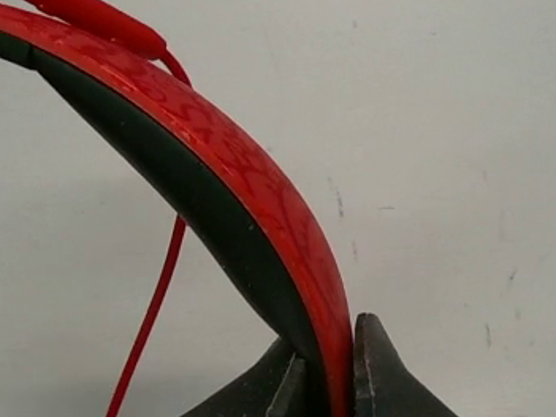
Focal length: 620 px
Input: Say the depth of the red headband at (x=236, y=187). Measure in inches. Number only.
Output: 4.2
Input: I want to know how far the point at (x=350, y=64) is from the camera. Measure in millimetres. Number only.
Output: 490
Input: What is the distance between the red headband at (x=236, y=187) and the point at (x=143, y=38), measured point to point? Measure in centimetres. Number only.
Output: 4.0
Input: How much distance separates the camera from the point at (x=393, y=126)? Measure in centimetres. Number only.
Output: 46.0
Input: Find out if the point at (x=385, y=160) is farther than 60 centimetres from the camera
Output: no
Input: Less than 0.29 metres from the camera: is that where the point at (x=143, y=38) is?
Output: yes
